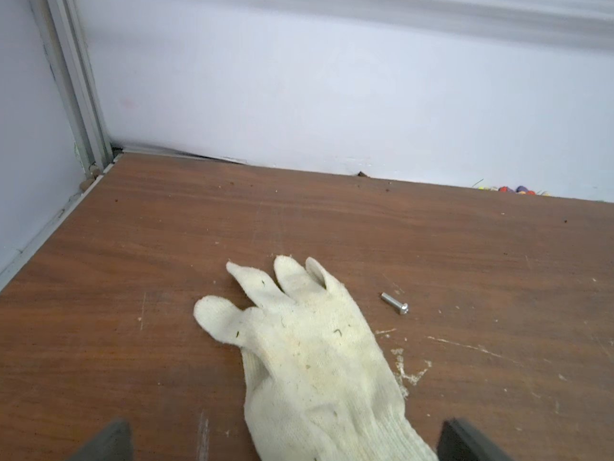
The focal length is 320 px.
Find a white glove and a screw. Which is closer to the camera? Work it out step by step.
White glove: pixel (340, 447), depth ≈ 18.3 cm
Screw: pixel (388, 298), depth ≈ 27.5 cm
Compare the depths: 18.3 < 27.5
Closer: white glove
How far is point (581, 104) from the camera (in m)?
0.402
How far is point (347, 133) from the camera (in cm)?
42.8
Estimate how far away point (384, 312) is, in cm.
26.8
